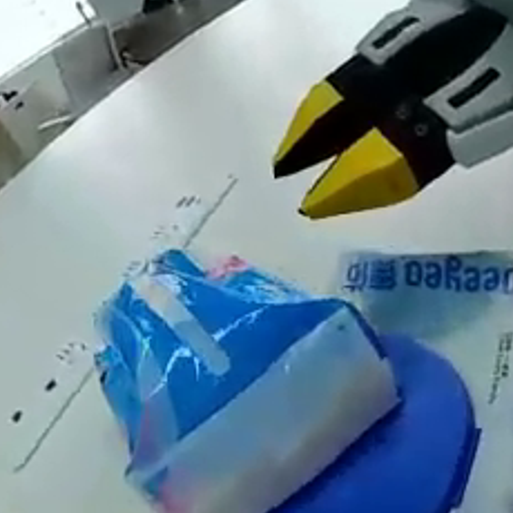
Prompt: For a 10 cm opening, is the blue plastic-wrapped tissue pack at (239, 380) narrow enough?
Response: yep

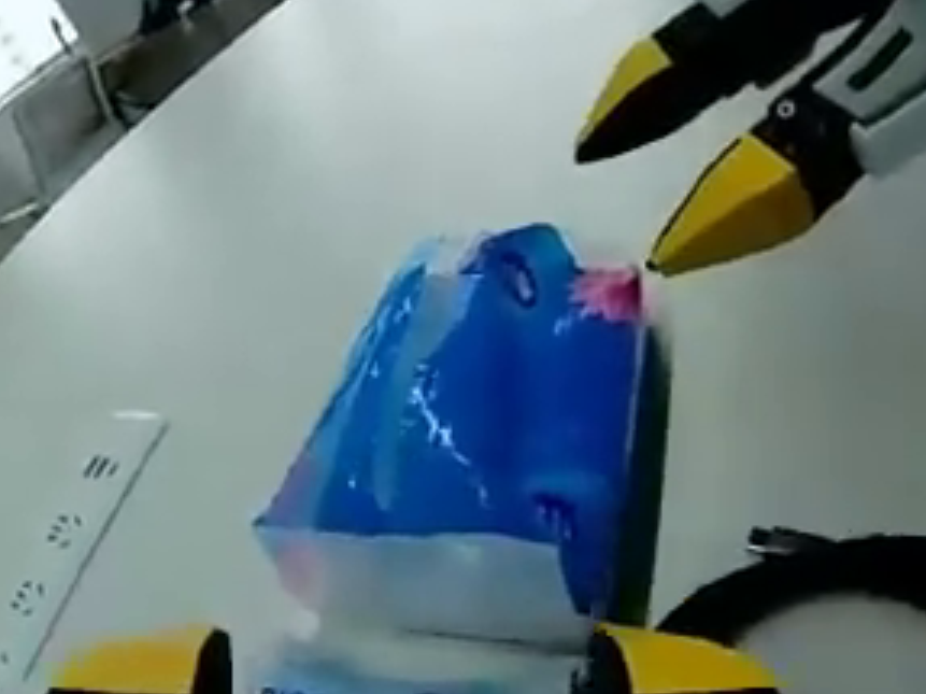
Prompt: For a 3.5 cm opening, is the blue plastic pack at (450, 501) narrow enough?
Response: nope

